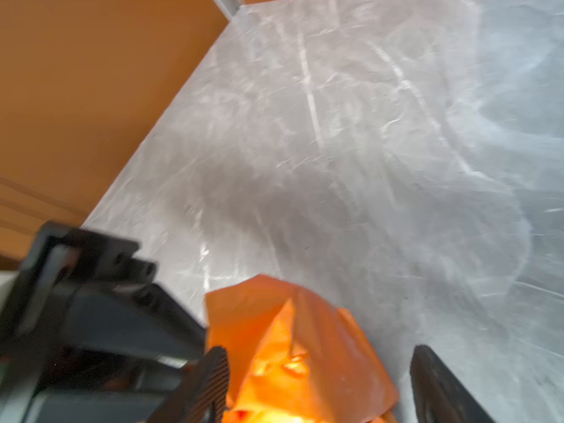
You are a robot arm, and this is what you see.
Quick sanity check: is the orange paper at pixel column 311, row 394 closer than 1 inch to the end effector tips? Answer: no
